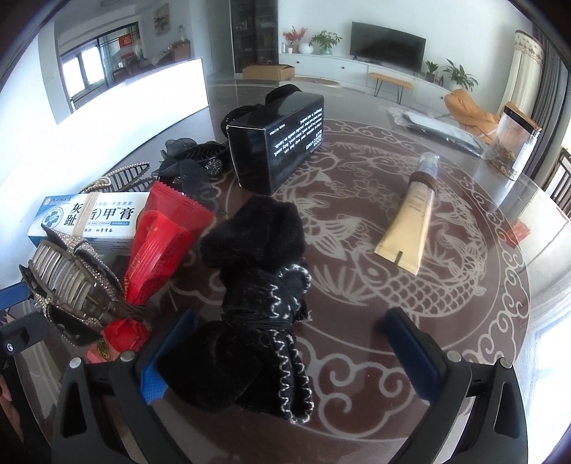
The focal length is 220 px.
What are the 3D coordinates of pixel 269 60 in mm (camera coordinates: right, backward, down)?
(-288, -2272, -2610)

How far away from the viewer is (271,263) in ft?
0.30

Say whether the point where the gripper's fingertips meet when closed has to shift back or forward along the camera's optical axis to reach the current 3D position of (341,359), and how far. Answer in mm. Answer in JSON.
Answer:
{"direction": "back", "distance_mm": 28}

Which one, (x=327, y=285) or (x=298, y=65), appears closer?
(x=327, y=285)

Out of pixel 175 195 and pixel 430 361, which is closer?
pixel 430 361

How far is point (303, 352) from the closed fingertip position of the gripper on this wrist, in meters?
0.03

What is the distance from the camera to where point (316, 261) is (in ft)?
0.45

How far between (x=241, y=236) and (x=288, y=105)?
127 mm

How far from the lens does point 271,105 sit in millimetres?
153

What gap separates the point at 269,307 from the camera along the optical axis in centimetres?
8.3

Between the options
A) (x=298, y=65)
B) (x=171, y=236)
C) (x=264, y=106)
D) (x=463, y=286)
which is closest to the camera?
(x=171, y=236)

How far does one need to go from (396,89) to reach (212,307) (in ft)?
8.95

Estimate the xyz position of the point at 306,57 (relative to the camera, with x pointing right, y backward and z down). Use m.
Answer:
(0.209, -2.040, -2.397)

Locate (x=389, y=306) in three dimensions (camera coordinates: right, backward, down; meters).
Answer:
(0.059, -0.117, 0.036)

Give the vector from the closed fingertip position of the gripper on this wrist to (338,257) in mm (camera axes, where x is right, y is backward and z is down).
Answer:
(30, -8, -28)

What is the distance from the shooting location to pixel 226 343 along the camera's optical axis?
7.6cm

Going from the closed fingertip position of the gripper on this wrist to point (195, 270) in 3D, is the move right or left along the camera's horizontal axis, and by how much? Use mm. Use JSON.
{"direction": "left", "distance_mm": 62}

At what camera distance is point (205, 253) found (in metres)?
0.10

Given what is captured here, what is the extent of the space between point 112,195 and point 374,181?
217 mm

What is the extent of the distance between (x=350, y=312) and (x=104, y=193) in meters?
0.19

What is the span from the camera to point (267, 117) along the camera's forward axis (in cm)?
13.6

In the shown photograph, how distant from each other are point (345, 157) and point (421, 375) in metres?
0.20

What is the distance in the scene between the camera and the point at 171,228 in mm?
101

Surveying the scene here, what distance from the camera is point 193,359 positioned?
0.07 meters

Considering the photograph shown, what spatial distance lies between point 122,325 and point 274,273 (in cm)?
8.3

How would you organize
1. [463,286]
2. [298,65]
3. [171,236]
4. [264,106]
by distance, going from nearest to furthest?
1. [171,236]
2. [463,286]
3. [264,106]
4. [298,65]

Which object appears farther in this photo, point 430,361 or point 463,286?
point 463,286
